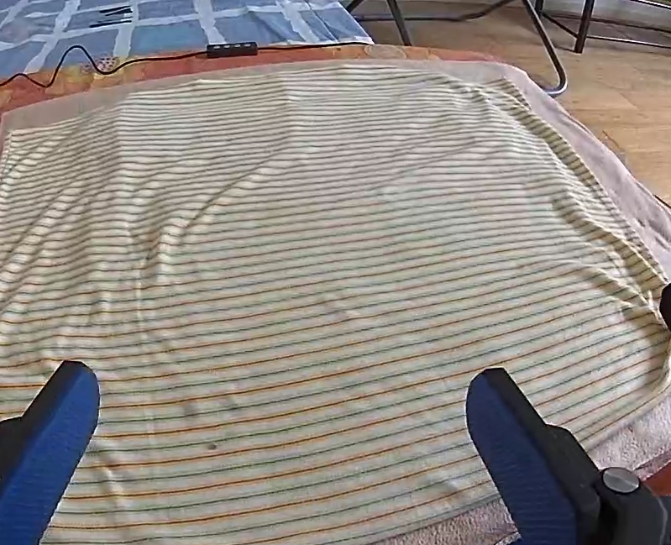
Estimate the camera's range to pixel (364,22).
Answer: From where the picture was taken, pixel (364,22) is about 164.7 cm away.
What distance is pixel (374,30) from the camera at?
Answer: The distance between the lens and pixel (374,30) is 157.5 cm.
How far from the camera would you say pixel (129,332) is?
Answer: The picture puts pixel (129,332) at a depth of 30.8 cm.
Quick one: depth of pixel (290,86)?
Answer: Relative to the camera, pixel (290,86) sits at a depth of 53.2 cm.
does pixel (413,70) sit further than 80 cm away from the lens
Write 1 for yes and 0 for no.
Answer: 0
